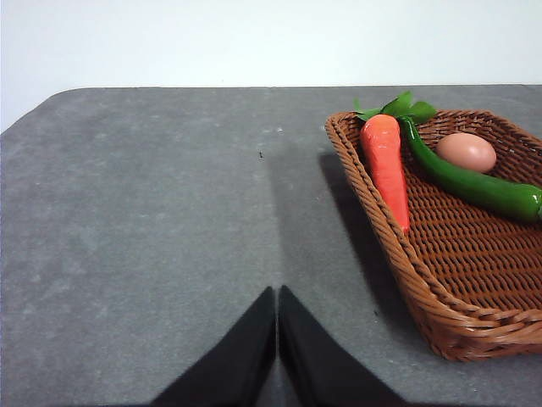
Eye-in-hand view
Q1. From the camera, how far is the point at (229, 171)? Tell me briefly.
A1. Around 44.2 cm.

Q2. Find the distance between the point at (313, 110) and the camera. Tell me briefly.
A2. 61.6 cm.

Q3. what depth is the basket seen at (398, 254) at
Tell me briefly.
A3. Roughly 22.7 cm.

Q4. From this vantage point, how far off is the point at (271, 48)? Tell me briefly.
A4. It's roughly 68.7 cm from the lens.

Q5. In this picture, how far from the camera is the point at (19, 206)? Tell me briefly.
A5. The camera is 37.8 cm from the point at (19, 206).

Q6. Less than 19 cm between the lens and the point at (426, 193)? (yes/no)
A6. no

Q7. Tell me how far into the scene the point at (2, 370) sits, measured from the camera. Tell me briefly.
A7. Looks like 23.0 cm.

